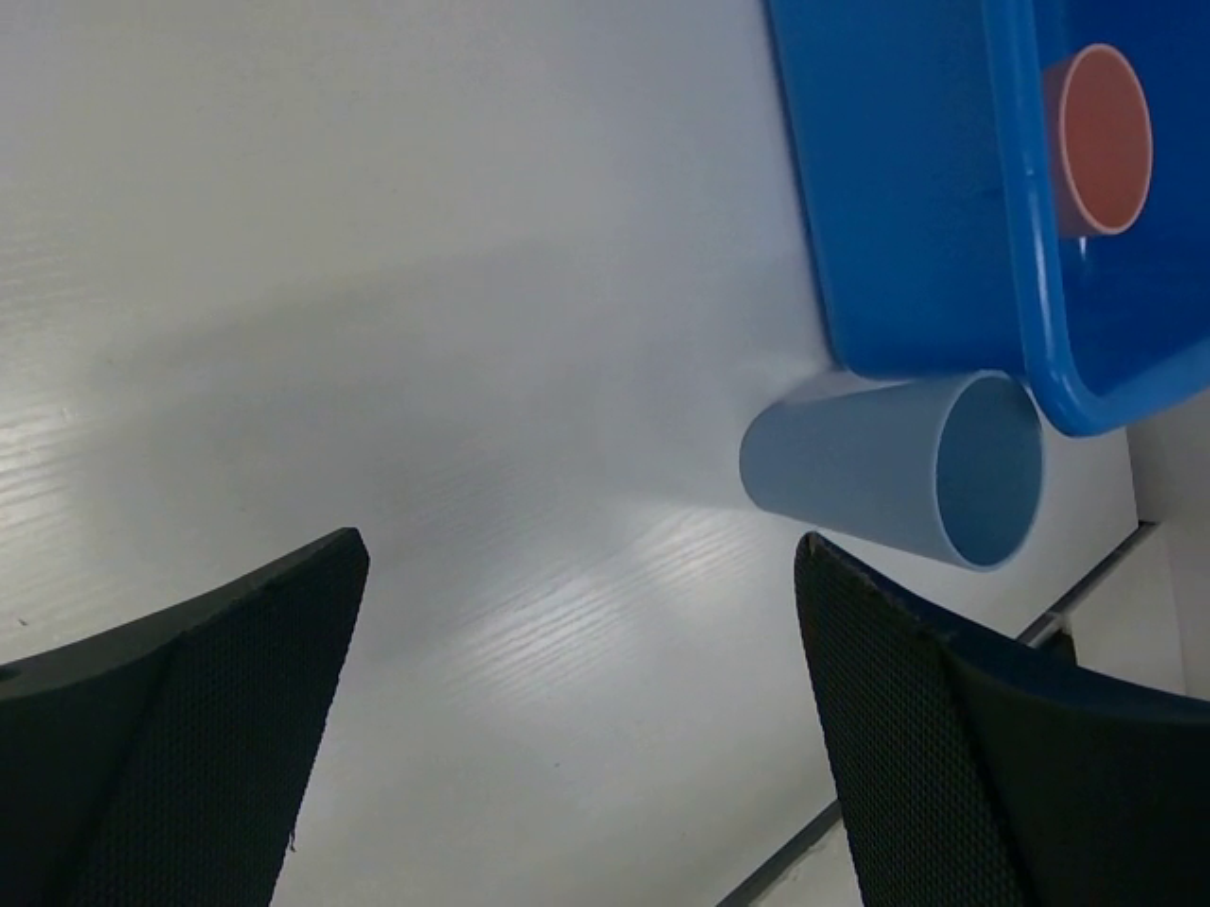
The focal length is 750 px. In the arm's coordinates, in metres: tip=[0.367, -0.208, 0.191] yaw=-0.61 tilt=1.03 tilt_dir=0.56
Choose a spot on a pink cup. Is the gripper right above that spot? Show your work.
Pink cup: at (1099, 121)
Spot straight below the gripper: (351, 509)
Gap right in the image: about 0.325 m
Gap up in the image: about 0.193 m
Image right, in the arm's axes = (cos(yaw), sin(yaw)) = (cos(-0.61), sin(-0.61)) = (0.820, -0.573)
Image up, in the arm's axes = (-sin(yaw), cos(yaw)) = (0.573, 0.820)
Move = gap right * image right + gap up * image up = 0.325 * (0.820, -0.573) + 0.193 * (0.573, 0.820) = (0.377, -0.028) m
New position = tip + move = (0.367, -0.208) + (0.377, -0.028) = (0.744, -0.236) m
Distance to move = sqrt(0.377^2 + (-0.028)^2) = 0.378 m
Lined up (within 0.02 m)? 0.378 >= 0.02, so no
